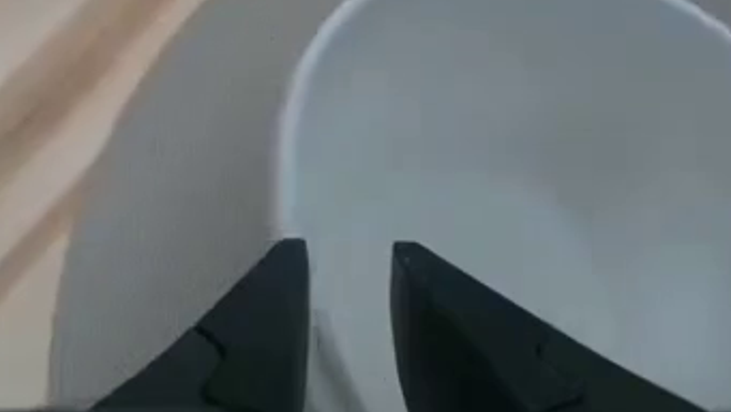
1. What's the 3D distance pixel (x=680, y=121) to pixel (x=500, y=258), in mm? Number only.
57
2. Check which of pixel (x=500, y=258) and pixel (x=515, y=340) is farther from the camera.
pixel (x=500, y=258)
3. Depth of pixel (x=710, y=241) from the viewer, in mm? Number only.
185
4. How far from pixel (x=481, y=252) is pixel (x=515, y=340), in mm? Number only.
114
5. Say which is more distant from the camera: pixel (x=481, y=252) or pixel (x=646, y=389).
pixel (x=481, y=252)
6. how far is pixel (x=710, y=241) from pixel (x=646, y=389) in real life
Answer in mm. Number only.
132
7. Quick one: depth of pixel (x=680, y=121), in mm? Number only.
185
